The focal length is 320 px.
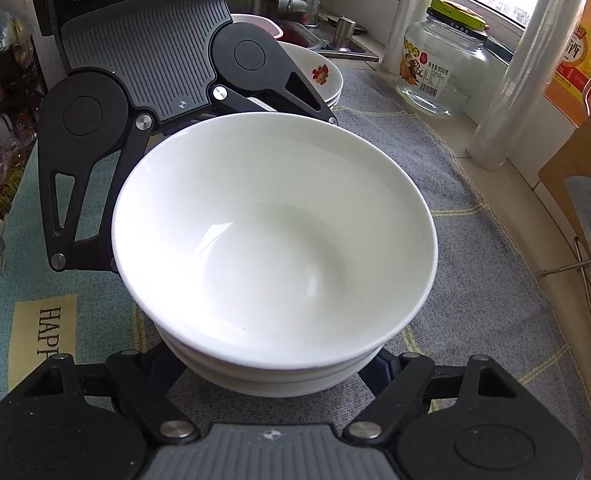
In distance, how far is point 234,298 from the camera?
12.0cm

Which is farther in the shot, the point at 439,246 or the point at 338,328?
the point at 439,246

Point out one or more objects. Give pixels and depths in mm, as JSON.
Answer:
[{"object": "flowered bowl", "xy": [320, 76], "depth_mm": 293}]

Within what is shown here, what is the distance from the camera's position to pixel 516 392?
2.45 inches

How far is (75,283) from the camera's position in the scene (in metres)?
0.165

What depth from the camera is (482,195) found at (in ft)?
0.879

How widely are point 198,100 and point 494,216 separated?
26.8 cm

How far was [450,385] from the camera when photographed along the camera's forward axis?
0.080 m

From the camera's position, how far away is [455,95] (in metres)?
0.330

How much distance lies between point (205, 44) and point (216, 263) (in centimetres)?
10.4

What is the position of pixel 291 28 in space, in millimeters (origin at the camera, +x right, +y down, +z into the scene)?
(0, -414, 521)

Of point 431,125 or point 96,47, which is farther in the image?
point 431,125

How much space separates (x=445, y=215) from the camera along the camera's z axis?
247 mm

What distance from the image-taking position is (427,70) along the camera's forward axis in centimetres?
31.7

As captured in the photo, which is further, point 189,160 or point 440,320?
point 440,320

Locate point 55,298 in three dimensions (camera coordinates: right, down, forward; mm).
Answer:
(-151, 34, 157)

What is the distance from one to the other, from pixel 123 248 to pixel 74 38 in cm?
10.2
